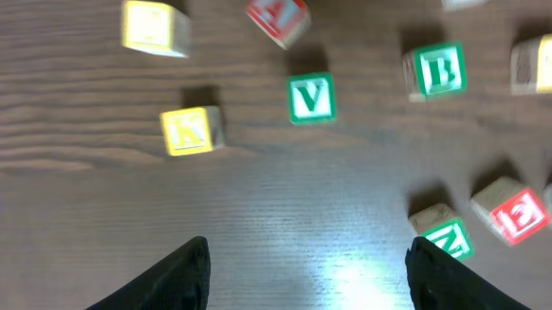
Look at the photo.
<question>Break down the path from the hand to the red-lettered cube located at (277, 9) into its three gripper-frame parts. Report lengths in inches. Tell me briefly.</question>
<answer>0.7 inches left, 2.5 inches up and 5.5 inches forward to reach the red-lettered cube located at (277, 9).</answer>
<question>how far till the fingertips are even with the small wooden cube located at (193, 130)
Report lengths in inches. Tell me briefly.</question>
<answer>The small wooden cube located at (193, 130): 4.7 inches.</answer>
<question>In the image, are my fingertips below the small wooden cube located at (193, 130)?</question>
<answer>Yes.</answer>
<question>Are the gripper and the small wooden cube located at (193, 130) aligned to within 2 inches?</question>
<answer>No</answer>
